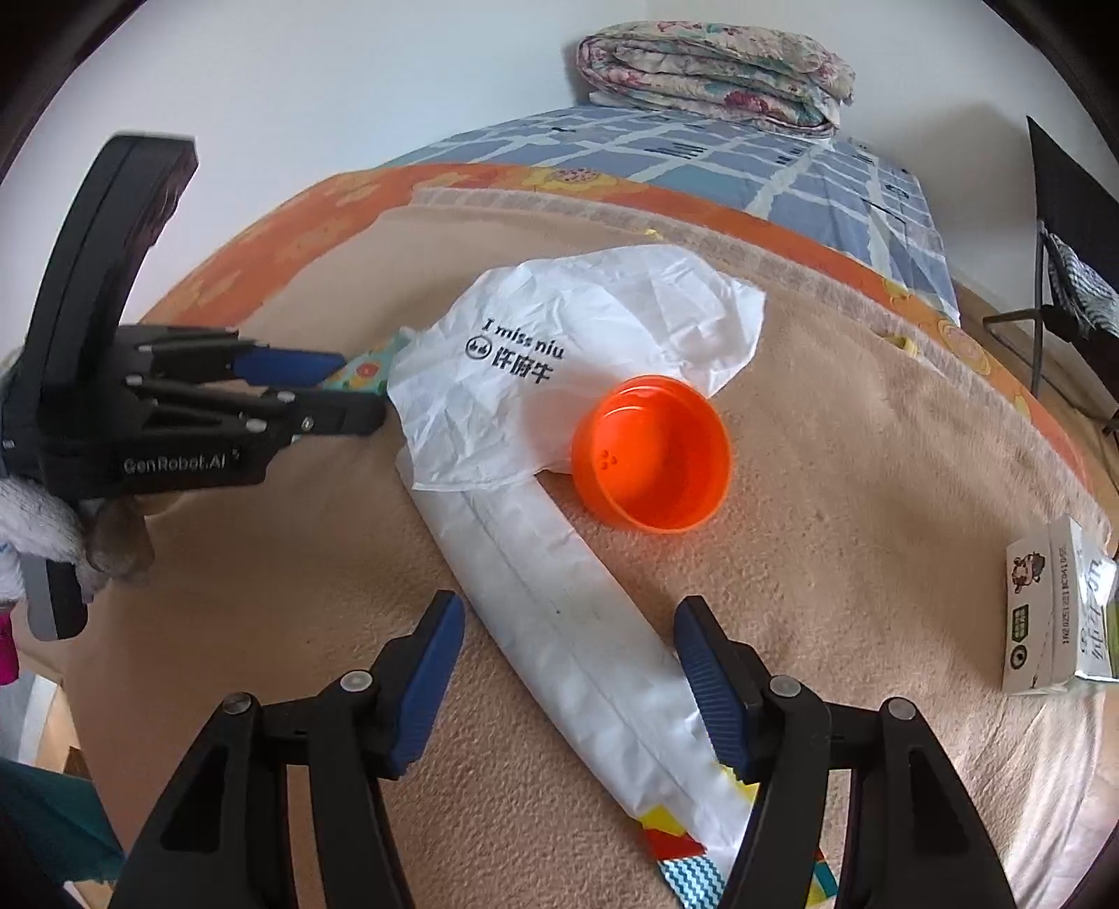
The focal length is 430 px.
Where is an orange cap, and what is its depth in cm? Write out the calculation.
Location: (650, 452)
Endpoints: (651, 375), (651, 531)
Apparent span = 531 - 375 = 156 px
Real span ≈ 4.8 cm
Depth = focal length * real span / apparent span = 430 * 4.8 / 156 = 13.2 cm
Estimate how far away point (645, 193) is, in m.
0.330
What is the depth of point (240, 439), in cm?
9.6
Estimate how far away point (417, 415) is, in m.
0.144
